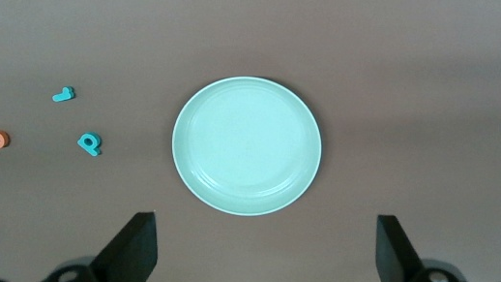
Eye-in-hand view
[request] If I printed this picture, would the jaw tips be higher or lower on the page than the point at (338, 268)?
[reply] higher
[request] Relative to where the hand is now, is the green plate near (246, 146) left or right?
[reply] left
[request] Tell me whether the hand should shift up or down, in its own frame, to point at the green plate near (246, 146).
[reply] down
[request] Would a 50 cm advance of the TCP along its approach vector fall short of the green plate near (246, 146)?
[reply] no
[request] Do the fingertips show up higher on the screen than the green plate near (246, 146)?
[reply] no
